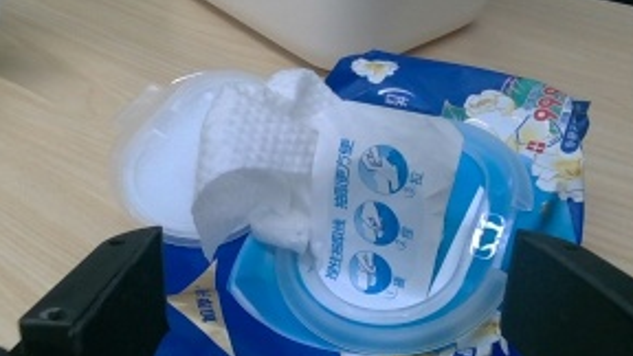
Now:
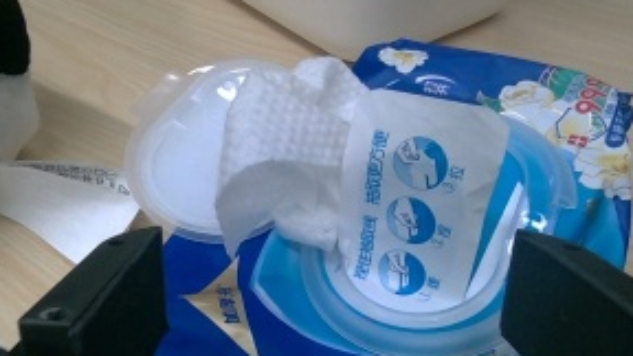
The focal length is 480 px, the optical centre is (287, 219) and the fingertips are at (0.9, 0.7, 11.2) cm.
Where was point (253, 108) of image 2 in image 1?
[227, 119]
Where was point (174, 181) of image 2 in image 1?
[154, 187]
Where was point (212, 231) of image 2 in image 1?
[190, 236]
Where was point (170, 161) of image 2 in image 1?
[151, 168]
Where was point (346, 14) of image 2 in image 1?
[322, 26]
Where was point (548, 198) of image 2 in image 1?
[507, 201]
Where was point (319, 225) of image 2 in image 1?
[292, 228]
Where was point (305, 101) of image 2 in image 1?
[276, 112]
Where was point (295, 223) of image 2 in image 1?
[269, 226]
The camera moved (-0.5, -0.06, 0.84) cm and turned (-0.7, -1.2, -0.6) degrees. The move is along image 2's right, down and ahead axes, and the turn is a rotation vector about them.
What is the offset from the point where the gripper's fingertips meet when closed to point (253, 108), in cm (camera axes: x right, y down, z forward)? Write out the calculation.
Match in image 1: (227, 119)
Lens distortion: small
Without the rotation = (227, 119) rotated by (0.7, 1.2, 0.6) degrees = (238, 113)
Disparity in x = 238 - 253 = -15 px
Pixels from centre = 238 - 287 = -49 px
Depth = (focal length × move right - pixels from centre × move ahead) / disparity = (480 × (-0.5) - (-49) × 0.84) / (-15) = (-240 - (-41.16)) / (-15) = -198.84 / (-15) = 13.3 cm
Right of the camera = (x - centre x) × depth / focal length = (253 - 287) × 13.3 / 480 = -0.9 cm
Down from the camera = (y - centre y) × depth / focal length = (108 - 219) × 13.3 / 480 = -3.1 cm
Offset = (right, down, depth) - fingertips = (-0.9, -3.1, 13.3) - (0.9, 0.7, 11.2) = (-1.8, -3.8, 2.1) cm
Between the fingers? no
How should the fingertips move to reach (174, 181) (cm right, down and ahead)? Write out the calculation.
Match in image 1: (154, 187)
Lens distortion: small
Without the rotation = (154, 187) rotated by (0.7, 1.2, 0.6) degrees = (165, 180)
Disparity in x = 165 - 174 = -9 px, too small to triangulate
Estimated depth ≈ 16.7 cm
Right of the camera = (x - centre x) × depth / focal length = (174 - 287) × 16.7 / 480 = -3.9 cm
Down from the camera = (y - centre y) × depth / focal length = (181 - 219) × 16.7 / 480 = -1.3 cm
Offset = (right, down, depth) - fingertips = (-3.9, -1.3, 16.7) - (0.9, 0.7, 11.2) = (-4.8, -2.0, 5.5) cm
Between the fingers? no
